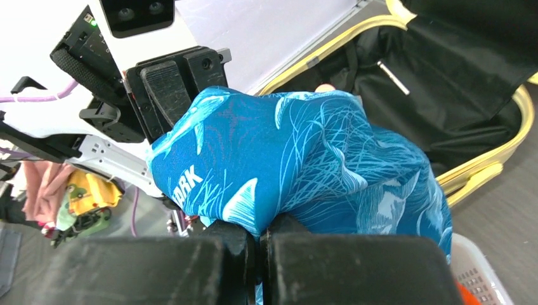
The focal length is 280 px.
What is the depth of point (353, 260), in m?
0.032
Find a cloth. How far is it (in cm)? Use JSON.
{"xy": [94, 193], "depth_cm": 88.6}
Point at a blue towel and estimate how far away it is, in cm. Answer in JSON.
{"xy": [260, 157], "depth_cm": 9.5}
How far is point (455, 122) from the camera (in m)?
0.513
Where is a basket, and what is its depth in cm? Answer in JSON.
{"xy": [473, 271], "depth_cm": 35.6}
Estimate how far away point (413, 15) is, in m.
0.571
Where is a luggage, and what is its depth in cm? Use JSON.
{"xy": [436, 66], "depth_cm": 54.3}
